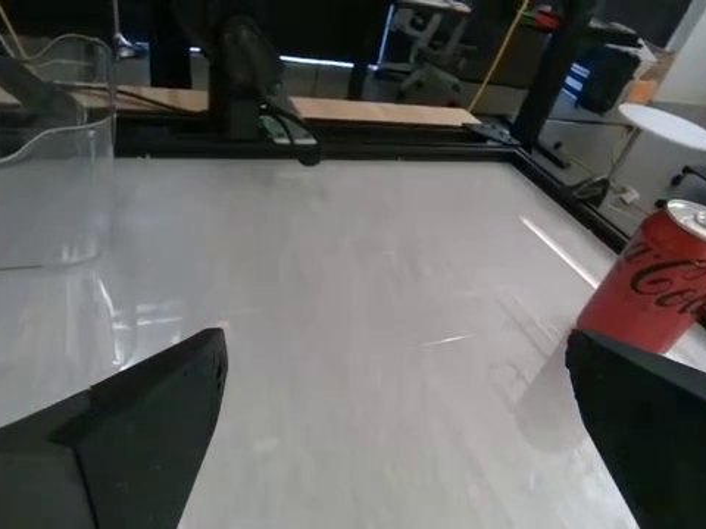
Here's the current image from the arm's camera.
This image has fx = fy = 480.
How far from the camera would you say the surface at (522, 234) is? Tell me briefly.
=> The surface at (522, 234) lies at roughly 50.8cm from the camera.
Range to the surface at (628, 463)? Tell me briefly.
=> Looking through the camera, the surface at (628, 463) is about 8.5cm away.
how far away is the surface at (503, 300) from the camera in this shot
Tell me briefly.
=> Seen from the camera, the surface at (503, 300) lies at a depth of 41.1cm.
